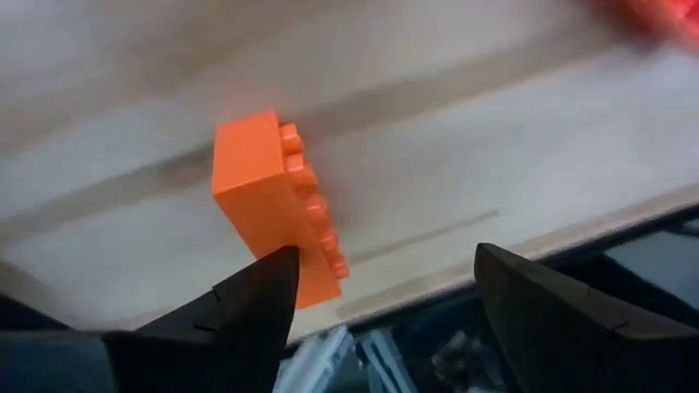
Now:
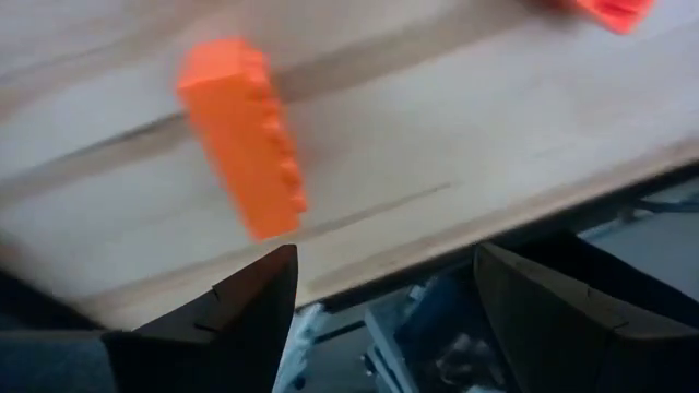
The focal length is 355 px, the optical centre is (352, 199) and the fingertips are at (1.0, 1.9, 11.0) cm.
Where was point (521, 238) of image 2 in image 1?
[556, 262]
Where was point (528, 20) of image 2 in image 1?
[613, 46]
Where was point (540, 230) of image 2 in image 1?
[578, 255]
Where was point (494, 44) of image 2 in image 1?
[567, 73]
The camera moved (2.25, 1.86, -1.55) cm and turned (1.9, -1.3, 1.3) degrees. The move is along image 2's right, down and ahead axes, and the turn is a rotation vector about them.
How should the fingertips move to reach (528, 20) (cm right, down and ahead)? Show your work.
Match in image 1: (613, 46)
Lens distortion: small
With the camera's turn undone = (613, 46) rotated by (-1.9, 1.3, -1.3) degrees = (618, 51)
Shift in x = 618 − 528 = 90 px
Pixels from centre = 618 − 352 = 266 px
Depth = (focal length × move right − pixels from centre × move ahead) / shift = (355 × 2.25 − 266 × (-1.55)) / 90 = (798.75 − (-412.3)) / 90 = 1211.05 / 90 = 13.5 cm
Right of the camera ≈ 6.8 cm
Down from the camera ≈ -7.0 cm
From the fingertips = (right, down, depth) − fingertips = (6.8, -7.0, 13.5) − (1.0, 1.9, 11.0) = (5.8, -8.9, 2.5) cm
Is that point where the fingertips would close? no
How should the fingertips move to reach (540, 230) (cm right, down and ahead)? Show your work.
Match in image 1: (578, 255)
Lens distortion: small
With the camera's turn undone = (578, 255) rotated by (-1.9, 1.3, -1.3) degrees = (592, 263)
Shift in x = 592 − 540 = 52 px
Pixels from centre = 592 − 352 = 240 px
Depth = (focal length × move right − pixels from centre × move ahead) / shift = (355 × 2.25 − 240 × (-1.55)) / 52 = (798.75 − (-372)) / 52 = 1170.75 / 52 = 22.5 cm
Right of the camera = (x − centre x) × depth / focal length = (540 − 352) × 22.5 / 355 = 11.9 cm
Down from the camera = (y − centre y) × depth / focal length = (230 − 199) × 22.5 / 355 = 2.0 cm
From the fingertips = (right, down, depth) − fingertips = (11.9, 2.0, 22.5) − (1.0, 1.9, 11.0) = (10.9, 0.1, 11.5) cm
Is that point where the fingertips would close? no
